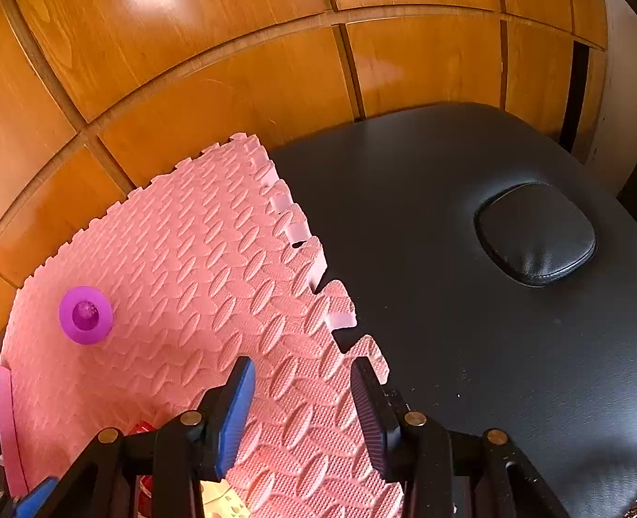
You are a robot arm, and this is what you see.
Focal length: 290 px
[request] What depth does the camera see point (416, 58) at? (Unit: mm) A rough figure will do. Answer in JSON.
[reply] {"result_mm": 376}
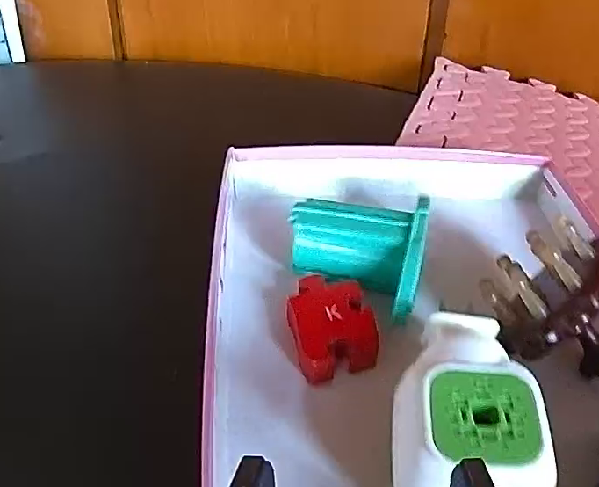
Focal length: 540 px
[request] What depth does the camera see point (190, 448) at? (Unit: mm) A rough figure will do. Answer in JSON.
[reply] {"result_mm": 216}
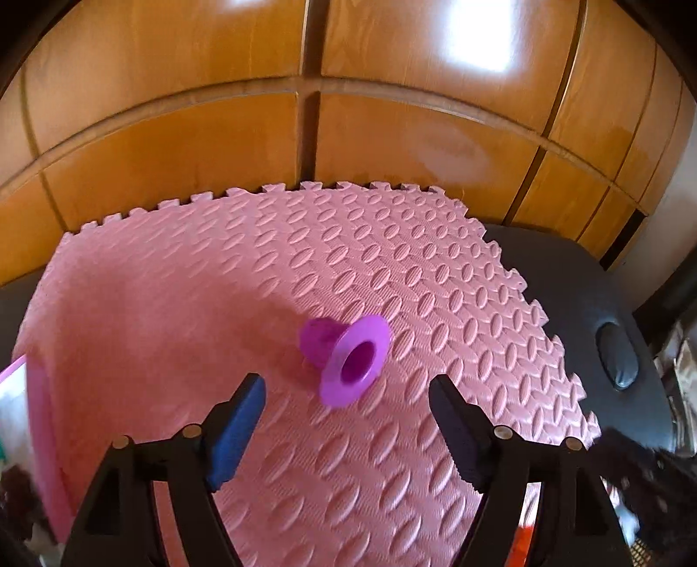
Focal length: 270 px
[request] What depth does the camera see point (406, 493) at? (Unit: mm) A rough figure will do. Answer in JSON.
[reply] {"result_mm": 126}
